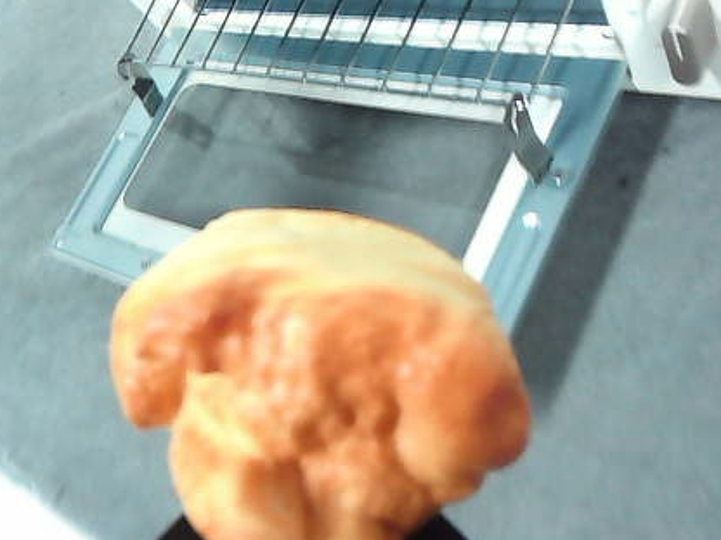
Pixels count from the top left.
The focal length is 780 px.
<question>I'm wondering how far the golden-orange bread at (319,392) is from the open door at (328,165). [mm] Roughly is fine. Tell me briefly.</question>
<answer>Roughly 375 mm.</answer>
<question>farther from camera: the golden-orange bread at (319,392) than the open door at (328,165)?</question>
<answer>No</answer>
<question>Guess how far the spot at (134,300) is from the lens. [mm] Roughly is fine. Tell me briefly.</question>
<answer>I'd estimate 85 mm.</answer>
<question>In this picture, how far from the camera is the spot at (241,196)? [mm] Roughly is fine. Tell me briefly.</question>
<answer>Around 466 mm.</answer>
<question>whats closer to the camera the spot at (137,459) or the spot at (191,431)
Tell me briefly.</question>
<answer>the spot at (191,431)</answer>
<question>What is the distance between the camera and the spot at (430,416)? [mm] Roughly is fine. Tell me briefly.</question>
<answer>Depth: 79 mm.</answer>
